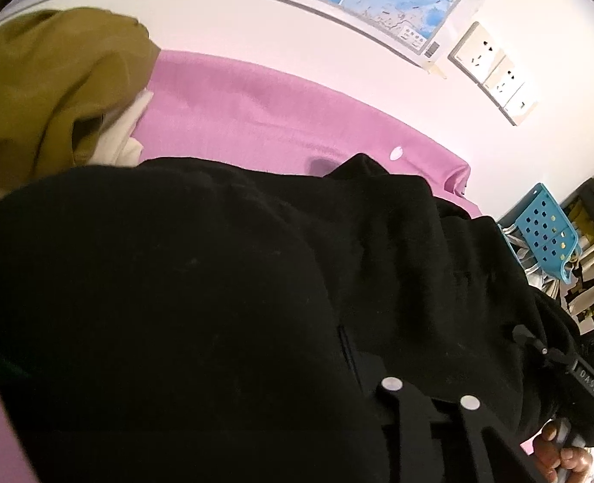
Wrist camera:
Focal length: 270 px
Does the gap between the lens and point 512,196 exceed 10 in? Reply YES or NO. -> YES.
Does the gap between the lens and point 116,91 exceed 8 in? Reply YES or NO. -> NO.
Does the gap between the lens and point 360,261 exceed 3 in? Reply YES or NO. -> YES.
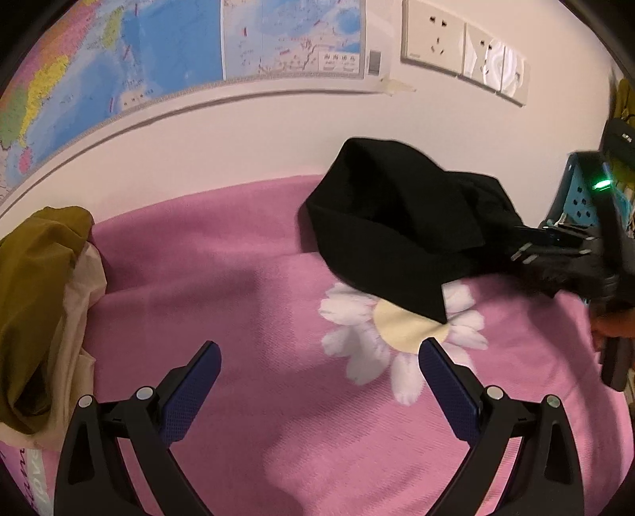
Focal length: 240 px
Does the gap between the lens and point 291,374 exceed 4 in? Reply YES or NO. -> YES.
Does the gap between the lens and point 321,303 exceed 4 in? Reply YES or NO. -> YES.
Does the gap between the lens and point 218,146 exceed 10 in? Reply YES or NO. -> NO.
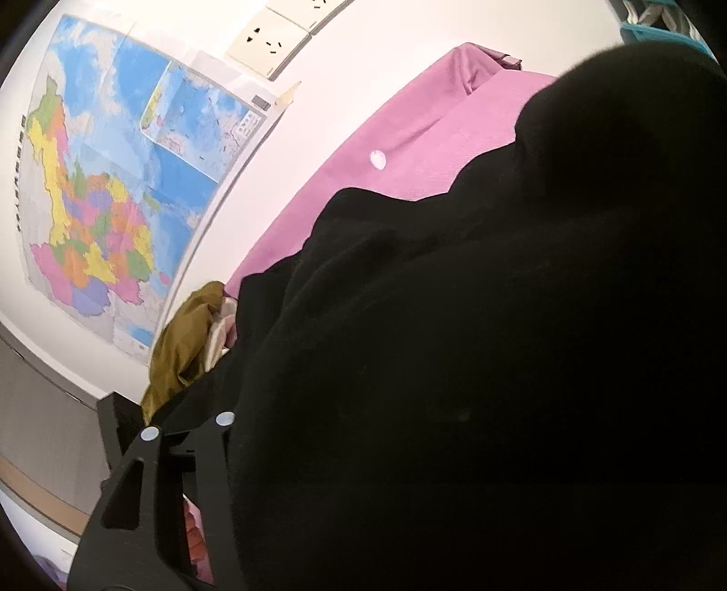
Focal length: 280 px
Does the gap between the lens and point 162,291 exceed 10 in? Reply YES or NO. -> YES.
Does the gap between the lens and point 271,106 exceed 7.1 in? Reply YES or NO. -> YES.
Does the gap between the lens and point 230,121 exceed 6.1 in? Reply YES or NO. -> YES.
